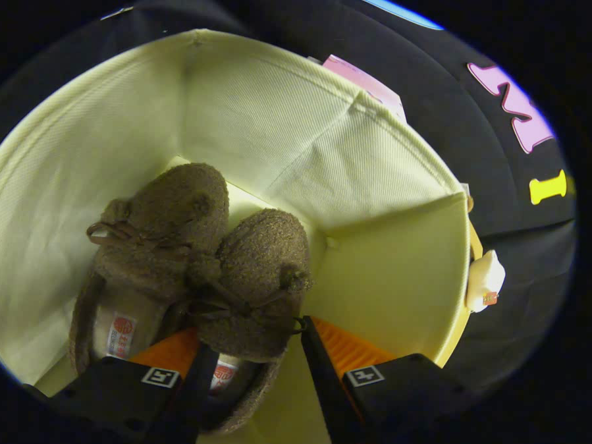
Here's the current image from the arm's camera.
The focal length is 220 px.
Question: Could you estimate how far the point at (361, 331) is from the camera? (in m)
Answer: 0.125 m

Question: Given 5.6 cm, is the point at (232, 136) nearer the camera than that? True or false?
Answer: false

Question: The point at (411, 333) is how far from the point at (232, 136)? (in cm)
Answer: 18.1 cm

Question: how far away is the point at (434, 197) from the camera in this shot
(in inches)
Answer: 4.6 in

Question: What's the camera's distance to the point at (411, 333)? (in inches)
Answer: 3.7 in

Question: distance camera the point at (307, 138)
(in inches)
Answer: 4.7 in

